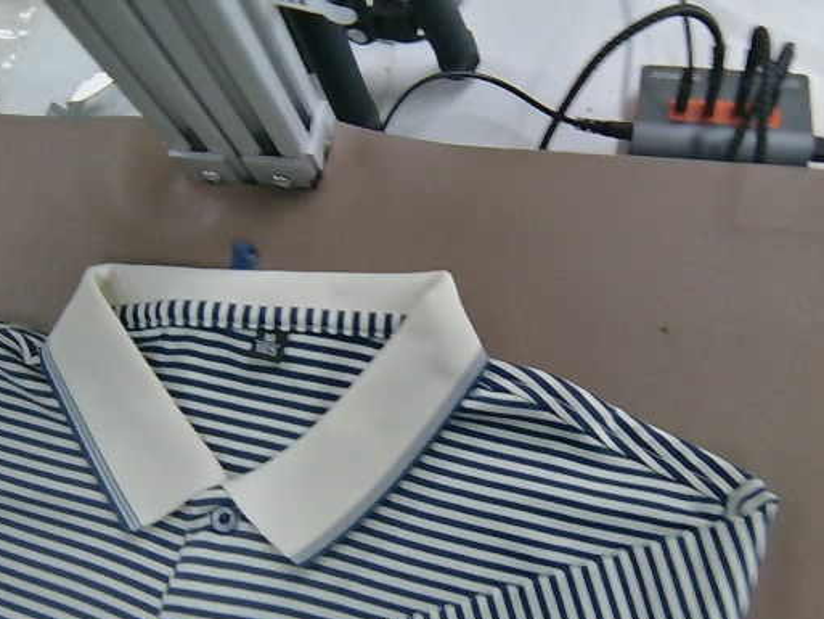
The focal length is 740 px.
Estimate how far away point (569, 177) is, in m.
0.33
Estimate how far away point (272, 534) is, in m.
0.30
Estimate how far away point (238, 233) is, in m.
0.34
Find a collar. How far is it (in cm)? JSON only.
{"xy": [310, 491], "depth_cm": 29.9}
